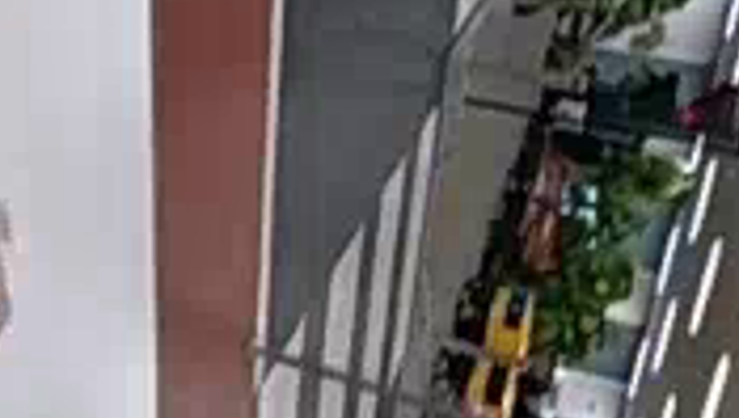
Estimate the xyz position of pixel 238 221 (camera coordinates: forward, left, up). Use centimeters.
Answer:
(340.1, 49.4, -4.7)

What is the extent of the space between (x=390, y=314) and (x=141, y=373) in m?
6.09

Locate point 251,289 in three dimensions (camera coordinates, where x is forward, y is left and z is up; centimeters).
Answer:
(371.0, 48.6, -32.2)

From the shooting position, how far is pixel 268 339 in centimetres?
408.1

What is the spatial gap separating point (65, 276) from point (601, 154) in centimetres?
1412.9

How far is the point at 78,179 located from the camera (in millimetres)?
496

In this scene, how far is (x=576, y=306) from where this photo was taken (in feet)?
35.84

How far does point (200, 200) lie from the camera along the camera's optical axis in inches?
118.43

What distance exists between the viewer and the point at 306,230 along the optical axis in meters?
4.25

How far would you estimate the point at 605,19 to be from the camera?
29.372 feet

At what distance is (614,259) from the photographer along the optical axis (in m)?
12.05

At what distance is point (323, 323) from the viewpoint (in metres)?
4.89

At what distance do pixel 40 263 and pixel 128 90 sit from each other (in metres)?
0.12

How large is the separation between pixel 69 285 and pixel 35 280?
0.04 m

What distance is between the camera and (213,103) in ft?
9.55

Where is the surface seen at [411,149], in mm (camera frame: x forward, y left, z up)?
(6232, -249, 399)
